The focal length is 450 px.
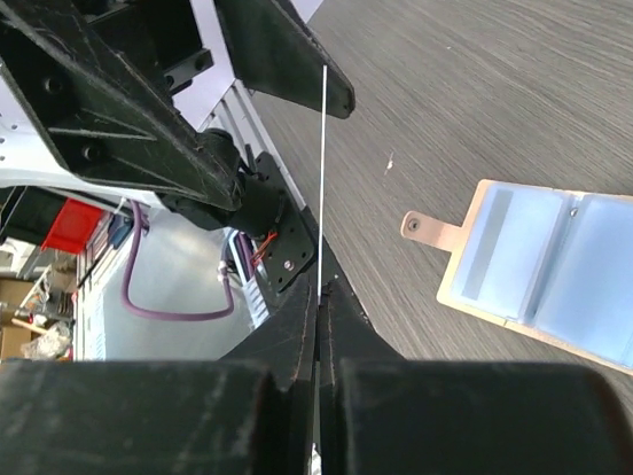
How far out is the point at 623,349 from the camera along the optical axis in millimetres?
248

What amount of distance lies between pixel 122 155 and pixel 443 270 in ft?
0.844

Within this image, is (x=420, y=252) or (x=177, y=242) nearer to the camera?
(x=420, y=252)

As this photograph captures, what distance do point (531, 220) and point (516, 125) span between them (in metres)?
0.087

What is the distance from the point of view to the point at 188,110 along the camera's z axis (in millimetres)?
751

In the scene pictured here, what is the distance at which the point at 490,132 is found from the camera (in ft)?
1.195

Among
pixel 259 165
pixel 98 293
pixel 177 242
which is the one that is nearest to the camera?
pixel 259 165

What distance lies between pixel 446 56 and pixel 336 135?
0.144m

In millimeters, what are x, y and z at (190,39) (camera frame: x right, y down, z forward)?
(-63, -99, 224)

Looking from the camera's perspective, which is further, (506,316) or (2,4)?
(506,316)

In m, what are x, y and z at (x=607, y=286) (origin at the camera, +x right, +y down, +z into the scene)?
(0.174, 0.029, 0.263)

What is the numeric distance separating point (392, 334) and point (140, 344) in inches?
18.27

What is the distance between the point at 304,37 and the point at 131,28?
73mm

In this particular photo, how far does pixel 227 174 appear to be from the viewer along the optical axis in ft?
0.519

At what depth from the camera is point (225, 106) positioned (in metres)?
0.733

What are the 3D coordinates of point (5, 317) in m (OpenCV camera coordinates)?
(-2.158, 0.552, 3.143)

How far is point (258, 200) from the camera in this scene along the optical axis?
49.0cm

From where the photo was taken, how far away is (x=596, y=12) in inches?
12.93

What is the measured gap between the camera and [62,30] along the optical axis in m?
0.141

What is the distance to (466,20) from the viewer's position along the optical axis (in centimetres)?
41.9

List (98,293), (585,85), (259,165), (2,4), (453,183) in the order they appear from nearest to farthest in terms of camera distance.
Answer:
(2,4)
(585,85)
(453,183)
(259,165)
(98,293)

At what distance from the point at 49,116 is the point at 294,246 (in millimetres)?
332

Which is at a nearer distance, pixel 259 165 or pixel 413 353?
pixel 413 353
